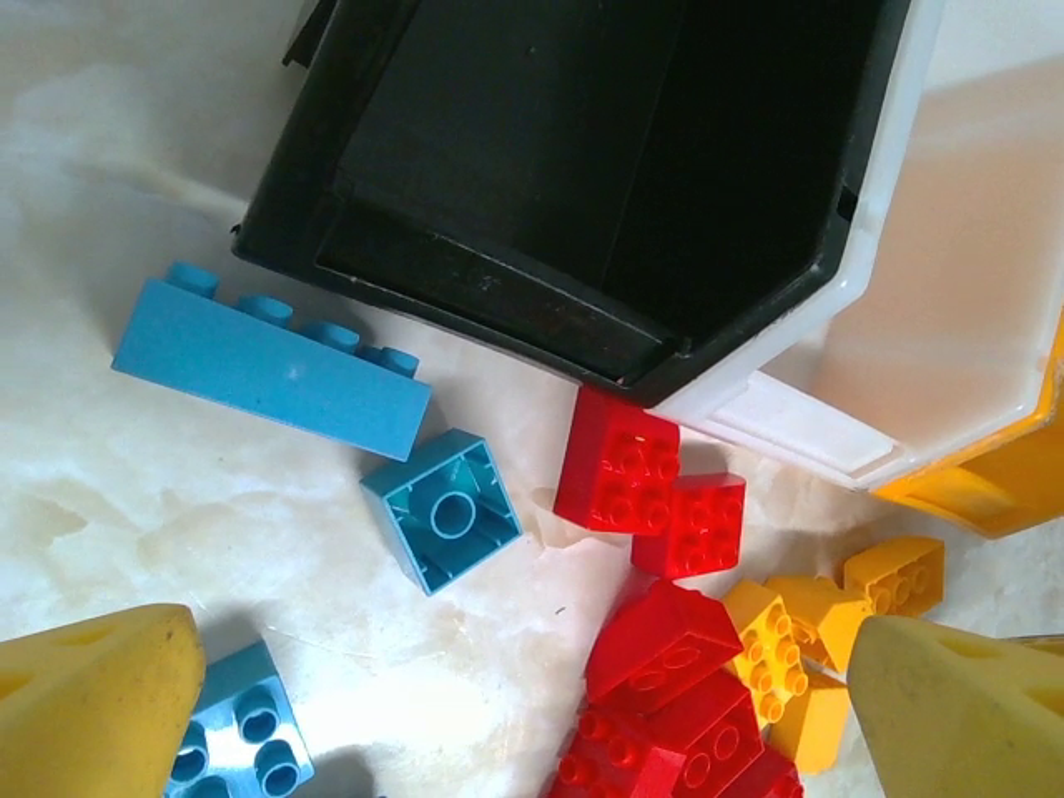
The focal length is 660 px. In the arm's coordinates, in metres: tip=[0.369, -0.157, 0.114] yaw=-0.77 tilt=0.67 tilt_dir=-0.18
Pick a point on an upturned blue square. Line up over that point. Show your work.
Upturned blue square: pixel (441, 511)
Where the gripper would land: (321, 499)
Offset right in the image ≈ 0.027 m
Offset up in the image ≈ -0.003 m
Image right, in the arm's axes = (cos(yaw), sin(yaw)) = (cos(-0.77), sin(-0.77)) = (0.718, -0.696)
Image up, in the arm's axes = (-sin(yaw), cos(yaw)) = (0.696, 0.718)
Move = offset right × image right + offset up × image up = 0.027 × (0.718, -0.696) + (-0.003) × (0.696, 0.718) = (0.017, -0.021) m
Goal = tip + move = (0.369, -0.157) + (0.017, -0.021) = (0.386, -0.178) m
Distance to move = √(0.017² + (-0.021)²) = 0.027 m
Lined up before the move (within 0.02 m)? 0.027 ≥ 0.02, so no
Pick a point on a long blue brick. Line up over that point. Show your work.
Long blue brick: pixel (266, 358)
Where the gripper would land: (321, 499)
Offset right in the image ≈ -0.020 m
Offset up in the image ≈ 0.039 m
Image right, in the arm's axes = (cos(yaw), sin(yaw)) = (cos(-0.77), sin(-0.77)) = (0.718, -0.696)
Image up, in the arm's axes = (-sin(yaw), cos(yaw)) = (0.696, 0.718)
Move = offset right × image right + offset up × image up = -0.020 × (0.718, -0.696) + 0.039 × (0.696, 0.718) = (0.013, 0.042) m
Goal = tip + move = (0.369, -0.157) + (0.013, 0.042) = (0.382, -0.115) m
Distance to move = √(0.013² + 0.042²) = 0.044 m
Lined up before the move (within 0.02 m)? 0.044 ≥ 0.02, so no
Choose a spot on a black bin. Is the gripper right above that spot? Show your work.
Black bin: pixel (582, 150)
Where the gripper would land: (321, 499)
Offset right in the image ≈ 0.080 m
Offset up in the image ≈ 0.101 m
Image right, in the arm's axes = (cos(yaw), sin(yaw)) = (cos(-0.77), sin(-0.77)) = (0.718, -0.696)
Image up, in the arm's axes = (-sin(yaw), cos(yaw)) = (0.696, 0.718)
Move = offset right × image right + offset up × image up = 0.080 × (0.718, -0.696) + 0.101 × (0.696, 0.718) = (0.128, 0.017) m
Goal = tip + move = (0.369, -0.157) + (0.128, 0.017) = (0.497, -0.140) m
Distance to move = √(0.128² + 0.017²) = 0.129 m
Lined up (within 0.02 m)? 0.129 ≥ 0.02, so no
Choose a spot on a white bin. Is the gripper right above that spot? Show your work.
White bin: pixel (948, 250)
Where the gripper would land: (321, 499)
Offset right in the image ≈ 0.230 m
Offset up in the image ≈ 0.078 m
Image right, in the arm's axes = (cos(yaw), sin(yaw)) = (cos(-0.77), sin(-0.77)) = (0.718, -0.696)
Image up, in the arm's axes = (-sin(yaw), cos(yaw)) = (0.696, 0.718)
Move = offset right × image right + offset up × image up = 0.230 × (0.718, -0.696) + 0.078 × (0.696, 0.718) = (0.219, -0.104) m
Goal = tip + move = (0.369, -0.157) + (0.219, -0.104) = (0.588, -0.261) m
Distance to move = √(0.219² + (-0.104)²) = 0.242 m
Lined up (within 0.02 m)? 0.242 ≥ 0.02, so no
